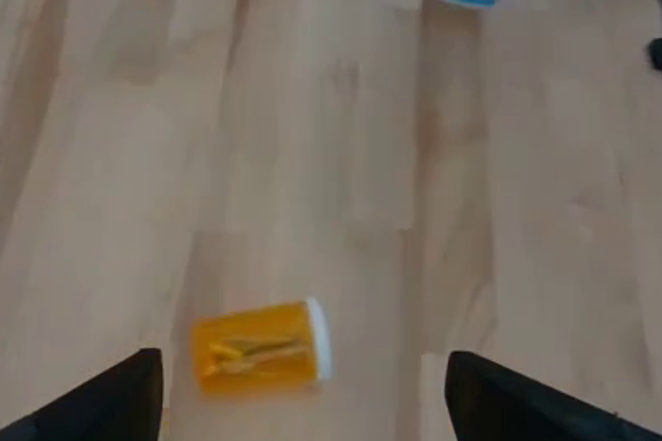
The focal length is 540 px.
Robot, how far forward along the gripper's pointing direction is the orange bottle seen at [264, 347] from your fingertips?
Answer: About 5.7 inches along the axis.
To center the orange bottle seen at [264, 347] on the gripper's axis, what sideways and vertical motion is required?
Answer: Go 0.4 inches to the left and 2.5 inches down.
